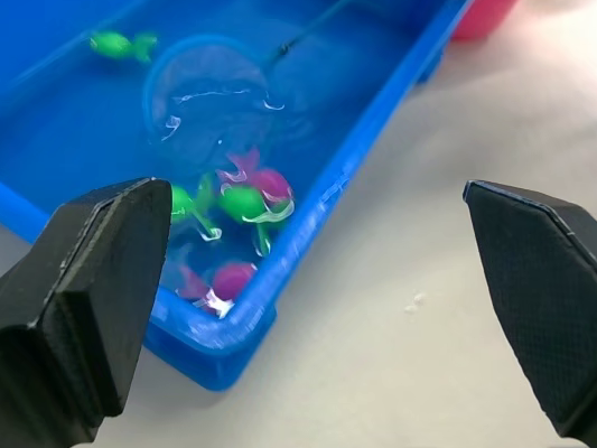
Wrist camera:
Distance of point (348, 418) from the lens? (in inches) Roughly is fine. 8 in
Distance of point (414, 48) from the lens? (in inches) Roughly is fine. 8 in
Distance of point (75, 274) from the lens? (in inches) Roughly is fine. 2 in
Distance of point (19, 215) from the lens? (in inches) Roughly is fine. 5 in
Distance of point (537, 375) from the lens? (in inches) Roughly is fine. 3 in
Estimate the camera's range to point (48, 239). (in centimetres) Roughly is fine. 6 cm
